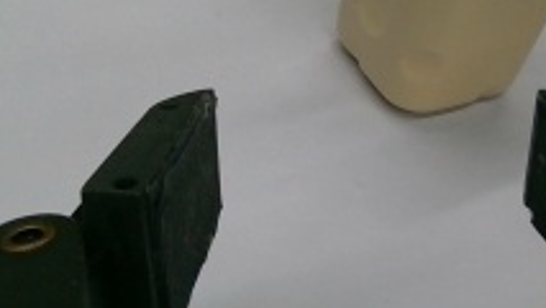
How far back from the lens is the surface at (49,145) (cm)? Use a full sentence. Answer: The range from the camera to the surface at (49,145) is 24.4cm.
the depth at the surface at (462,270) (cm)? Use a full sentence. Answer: The distance between the lens and the surface at (462,270) is 21.8cm.
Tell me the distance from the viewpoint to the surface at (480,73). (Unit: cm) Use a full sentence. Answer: Seen from the camera, the surface at (480,73) lies at a depth of 25.9cm.
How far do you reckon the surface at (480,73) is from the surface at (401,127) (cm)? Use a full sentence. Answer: distance from the surface at (480,73) to the surface at (401,127) is roughly 4.6cm
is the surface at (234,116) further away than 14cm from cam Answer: yep
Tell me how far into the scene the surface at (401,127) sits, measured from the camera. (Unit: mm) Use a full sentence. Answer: The estimated depth of the surface at (401,127) from the camera is 270mm.
